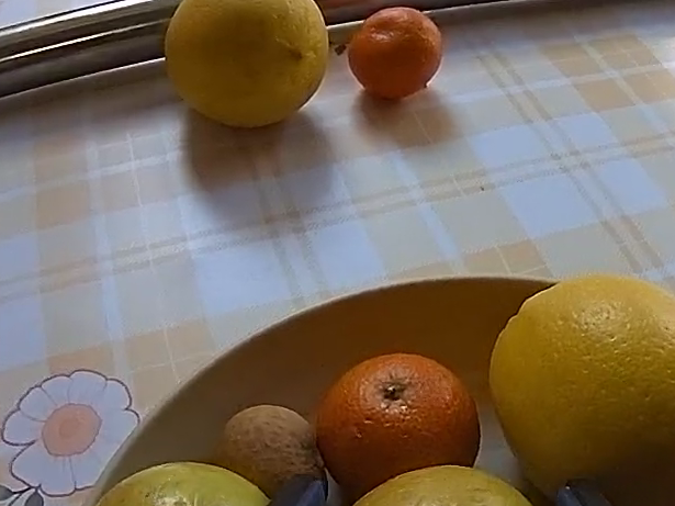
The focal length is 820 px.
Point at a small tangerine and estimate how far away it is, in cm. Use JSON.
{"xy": [394, 53], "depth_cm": 29.2}
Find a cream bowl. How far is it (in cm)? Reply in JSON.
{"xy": [281, 336], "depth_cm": 20.0}
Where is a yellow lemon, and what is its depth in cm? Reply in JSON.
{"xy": [246, 47], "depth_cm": 25.7}
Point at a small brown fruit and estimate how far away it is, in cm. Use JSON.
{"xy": [263, 449], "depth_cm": 17.9}
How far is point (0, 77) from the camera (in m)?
0.28
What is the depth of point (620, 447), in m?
0.17
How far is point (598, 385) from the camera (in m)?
0.17
